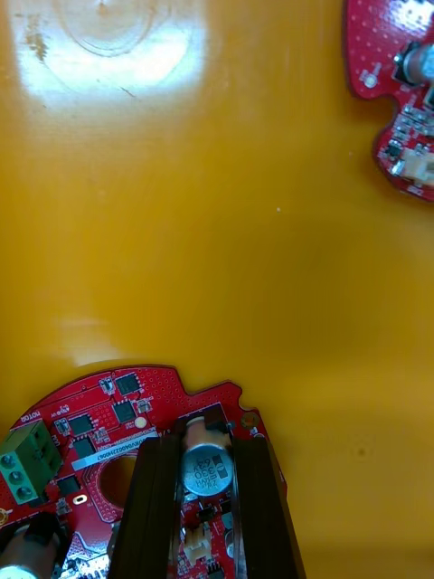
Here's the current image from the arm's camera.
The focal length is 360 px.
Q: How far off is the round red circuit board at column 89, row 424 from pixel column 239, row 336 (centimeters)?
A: My estimate is 5.8 cm.
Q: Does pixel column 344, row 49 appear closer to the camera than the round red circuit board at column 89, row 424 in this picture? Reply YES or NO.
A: YES.
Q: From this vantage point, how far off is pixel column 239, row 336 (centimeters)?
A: Looks like 11.0 cm.
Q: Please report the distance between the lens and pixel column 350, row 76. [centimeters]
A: Roughly 8.6 cm.
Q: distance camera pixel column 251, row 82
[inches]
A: Roughly 3.5 in from the viewpoint.
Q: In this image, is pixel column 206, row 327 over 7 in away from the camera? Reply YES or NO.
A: NO.
